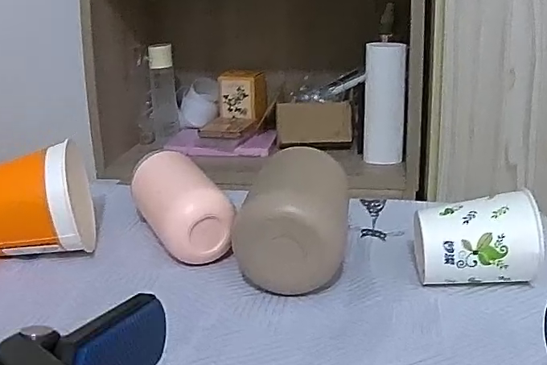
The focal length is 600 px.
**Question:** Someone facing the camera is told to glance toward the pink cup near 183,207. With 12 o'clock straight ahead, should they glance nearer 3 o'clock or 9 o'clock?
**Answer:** 3 o'clock

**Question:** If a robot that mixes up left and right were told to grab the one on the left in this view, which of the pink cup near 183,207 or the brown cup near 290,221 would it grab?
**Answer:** the brown cup

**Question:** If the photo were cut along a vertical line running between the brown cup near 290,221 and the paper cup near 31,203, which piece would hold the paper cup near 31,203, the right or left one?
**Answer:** left

